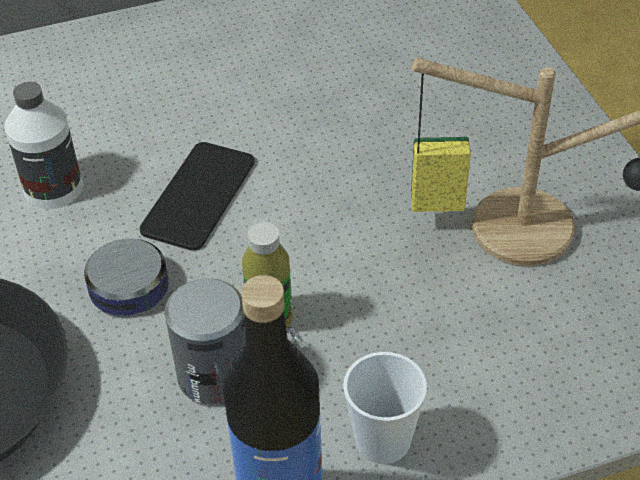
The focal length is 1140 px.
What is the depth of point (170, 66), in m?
1.464
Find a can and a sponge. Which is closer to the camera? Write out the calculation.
Can: at (205, 336), depth ≈ 103.0 cm
Sponge: at (440, 174), depth ≈ 118.9 cm
Depths: 103.0 < 118.9
Closer: can
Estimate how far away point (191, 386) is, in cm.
109.0
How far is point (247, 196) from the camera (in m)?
1.302
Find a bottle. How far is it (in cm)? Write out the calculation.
Pixel: (272, 395)
Edges: (224, 380), (317, 376)
Size in the image = √((317 - 224)² + (380 - 376)²) = 93 px
True size ≈ 7.3 cm
Distance = focal length × true size / size in the image = 1140 × 7.3 / 93 = 89.5 cm
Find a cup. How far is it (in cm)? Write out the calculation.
Pixel: (384, 396)
Edges: (377, 352), (401, 457)
Size in the image = √((401 - 377)² + (457 - 352)²) = 108 px
True size ≈ 10.3 cm
Distance = focal length × true size / size in the image = 1140 × 10.3 / 108 = 108.7 cm
